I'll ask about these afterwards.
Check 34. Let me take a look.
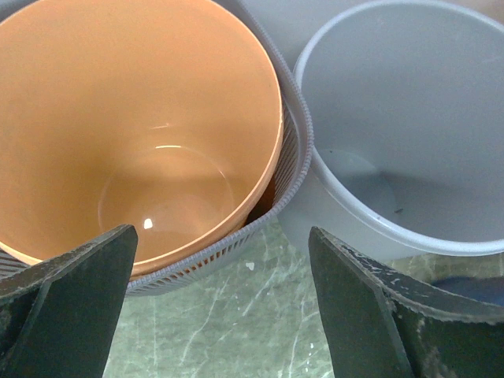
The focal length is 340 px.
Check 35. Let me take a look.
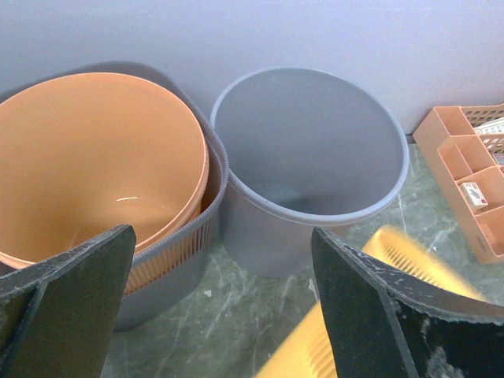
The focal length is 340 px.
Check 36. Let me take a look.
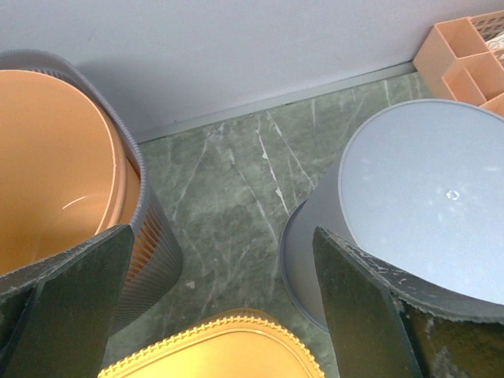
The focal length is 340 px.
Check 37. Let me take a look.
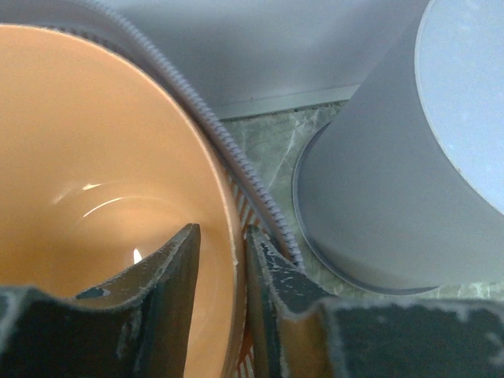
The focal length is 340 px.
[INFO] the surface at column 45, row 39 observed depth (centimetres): 15.5
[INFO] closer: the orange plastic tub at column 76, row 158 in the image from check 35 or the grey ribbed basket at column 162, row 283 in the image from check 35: grey ribbed basket
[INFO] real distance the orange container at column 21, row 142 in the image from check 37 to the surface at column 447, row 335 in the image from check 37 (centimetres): 23.4
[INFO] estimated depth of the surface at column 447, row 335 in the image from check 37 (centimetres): 3.2
